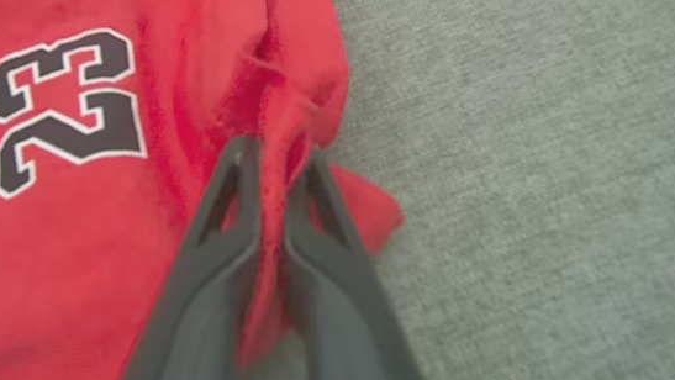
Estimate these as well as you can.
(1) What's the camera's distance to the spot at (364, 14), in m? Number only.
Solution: 0.143
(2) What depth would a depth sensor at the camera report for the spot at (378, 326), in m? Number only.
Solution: 0.071
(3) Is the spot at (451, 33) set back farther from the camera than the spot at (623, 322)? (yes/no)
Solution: Yes.
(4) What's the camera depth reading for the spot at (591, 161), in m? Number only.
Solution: 0.119
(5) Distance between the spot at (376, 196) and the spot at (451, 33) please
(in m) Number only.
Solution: 0.045
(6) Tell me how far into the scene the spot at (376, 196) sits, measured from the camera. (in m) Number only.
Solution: 0.117
